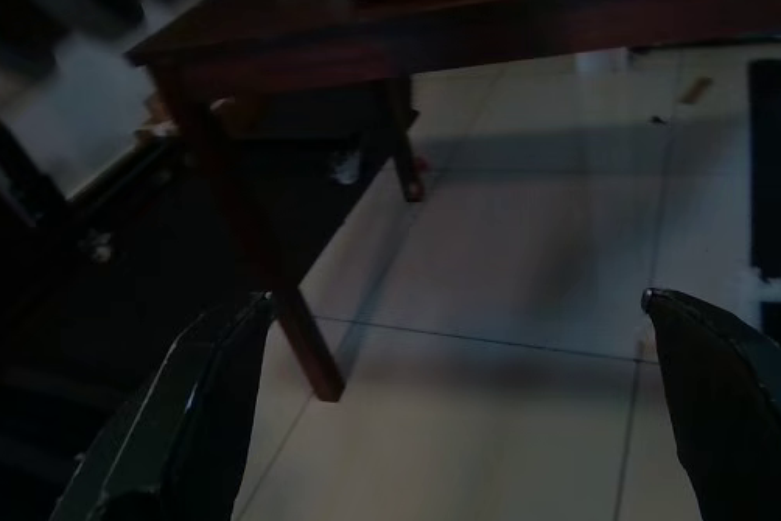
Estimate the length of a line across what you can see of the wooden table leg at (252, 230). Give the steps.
Physical span ≈ 4.8 cm
Opposite edges: (235, 239), (268, 222)
Apparent span = √((268 - 235)² + (239 - 222)²) = 37 px
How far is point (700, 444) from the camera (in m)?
0.093
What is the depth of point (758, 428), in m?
0.076
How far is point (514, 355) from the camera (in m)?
0.985
